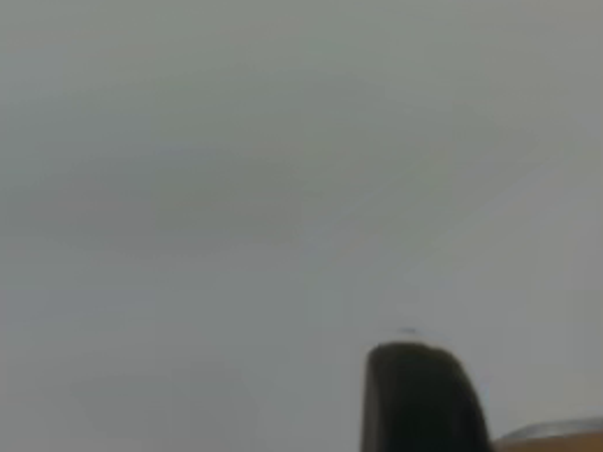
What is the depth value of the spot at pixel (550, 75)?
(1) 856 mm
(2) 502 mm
2
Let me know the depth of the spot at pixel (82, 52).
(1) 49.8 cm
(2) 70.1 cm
1
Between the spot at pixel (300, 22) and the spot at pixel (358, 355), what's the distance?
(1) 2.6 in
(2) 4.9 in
2
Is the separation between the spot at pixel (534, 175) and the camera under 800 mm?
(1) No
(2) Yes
2
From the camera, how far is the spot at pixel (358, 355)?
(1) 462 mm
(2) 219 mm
1
